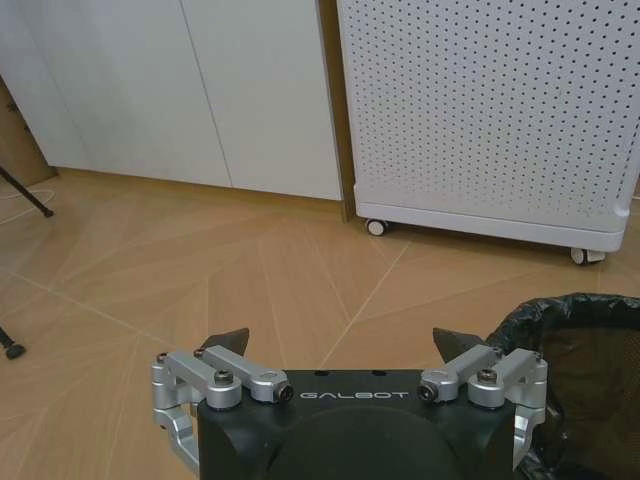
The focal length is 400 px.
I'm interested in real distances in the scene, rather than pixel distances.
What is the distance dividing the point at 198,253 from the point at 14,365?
46.7 centimetres

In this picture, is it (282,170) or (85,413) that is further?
(282,170)

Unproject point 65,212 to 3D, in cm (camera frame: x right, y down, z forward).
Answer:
(-99.1, -13.0, 150.6)

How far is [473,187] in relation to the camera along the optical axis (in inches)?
32.21

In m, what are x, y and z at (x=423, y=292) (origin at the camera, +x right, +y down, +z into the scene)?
(0.209, 0.096, 0.813)

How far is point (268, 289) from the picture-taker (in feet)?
2.956

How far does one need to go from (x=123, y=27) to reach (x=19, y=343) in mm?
902

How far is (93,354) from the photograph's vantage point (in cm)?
80.1

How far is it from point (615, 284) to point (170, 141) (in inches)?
50.20

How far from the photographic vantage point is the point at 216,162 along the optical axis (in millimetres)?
1242

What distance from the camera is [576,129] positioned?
67.0 centimetres

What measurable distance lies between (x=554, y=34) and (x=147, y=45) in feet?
3.412

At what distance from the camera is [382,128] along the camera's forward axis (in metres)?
0.861

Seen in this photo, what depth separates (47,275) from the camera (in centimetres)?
111.4

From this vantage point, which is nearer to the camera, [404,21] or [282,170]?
[404,21]

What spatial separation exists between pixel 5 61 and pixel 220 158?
111.7 cm

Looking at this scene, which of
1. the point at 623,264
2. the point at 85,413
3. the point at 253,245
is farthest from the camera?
the point at 253,245

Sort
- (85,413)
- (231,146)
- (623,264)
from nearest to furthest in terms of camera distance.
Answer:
1. (85,413)
2. (623,264)
3. (231,146)

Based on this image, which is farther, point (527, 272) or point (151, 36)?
point (151, 36)

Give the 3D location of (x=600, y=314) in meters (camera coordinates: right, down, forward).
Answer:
(0.263, 0.065, 0.369)

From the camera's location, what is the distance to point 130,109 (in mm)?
1321

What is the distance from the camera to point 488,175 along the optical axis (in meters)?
0.789

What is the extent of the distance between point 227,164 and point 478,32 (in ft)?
2.604
